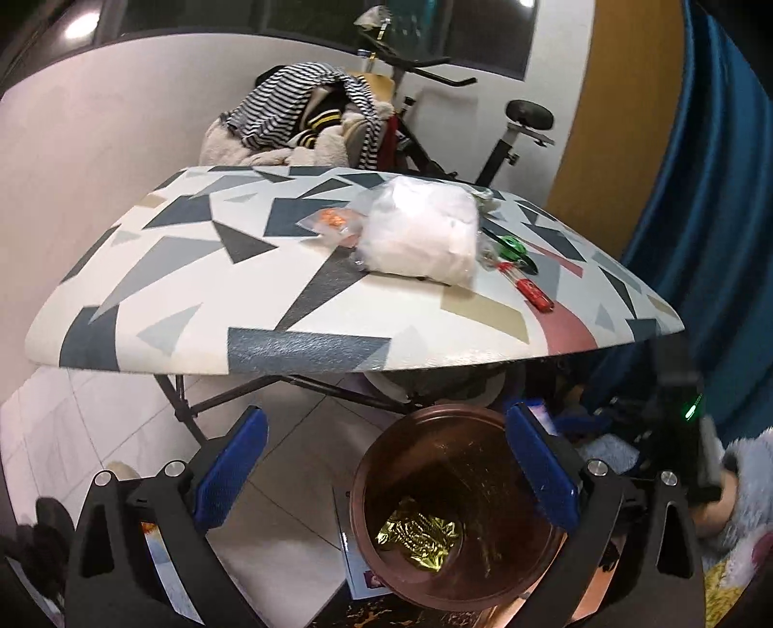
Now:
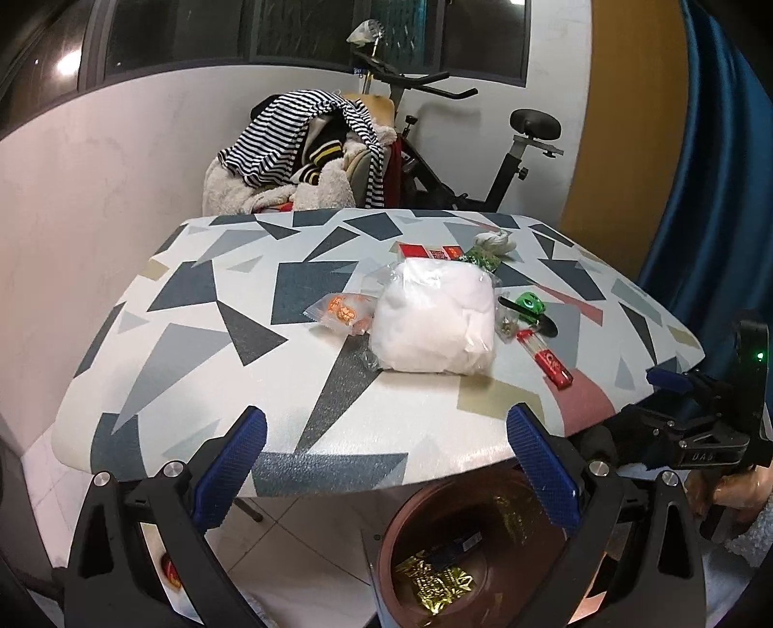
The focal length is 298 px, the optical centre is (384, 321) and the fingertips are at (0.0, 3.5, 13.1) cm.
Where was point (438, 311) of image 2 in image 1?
[425, 216]
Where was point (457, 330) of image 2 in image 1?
[442, 233]
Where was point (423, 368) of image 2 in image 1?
[408, 271]
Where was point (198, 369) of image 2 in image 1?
[187, 267]
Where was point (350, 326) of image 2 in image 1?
[340, 234]
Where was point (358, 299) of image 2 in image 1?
[350, 214]
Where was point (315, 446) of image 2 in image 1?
[296, 324]
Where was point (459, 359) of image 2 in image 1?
[443, 261]
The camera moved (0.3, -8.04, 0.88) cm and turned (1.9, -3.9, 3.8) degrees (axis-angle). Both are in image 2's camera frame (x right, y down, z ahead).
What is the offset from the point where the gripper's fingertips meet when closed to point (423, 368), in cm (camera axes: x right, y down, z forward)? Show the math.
In image 1: (408, 271)
Lens distortion: small
With the camera's turn undone = (408, 271) rotated by (-1.9, 3.9, -3.8) degrees = (425, 279)
Parallax in y = 279 - 368 = -89 px
Pixels from centre = 279 - 321 = -42 px
Depth = (focal length * move down - pixels from centre * move ahead) / parallax = (298 * (-8.04) - (-42) * 0.88) / (-89) = (-2395.92 - (-36.96)) / (-89) = -2358.96 / (-89) = 26.5 cm
Right of the camera ≈ 3.6 cm
Down from the camera ≈ 4.3 cm
From the fingertips = (right, down, depth) - fingertips = (3.6, 4.3, 26.5) - (0.0, 3.5, 13.1) = (3.6, 0.8, 13.4) cm
Would the fingertips close on that exact spot? no
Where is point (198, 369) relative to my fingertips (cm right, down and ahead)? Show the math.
In image 1: (187, 267)
Lens distortion: too large to triangulate
Estimated depth ≈ 25.0 cm
Right of the camera ≈ -18.3 cm
Down from the camera ≈ 4.8 cm
From the fingertips = (right, down, depth) - fingertips = (-18.3, 4.8, 25.0) - (0.0, 3.5, 13.1) = (-18.3, 1.3, 11.9) cm
Would the fingertips close on that exact spot? no
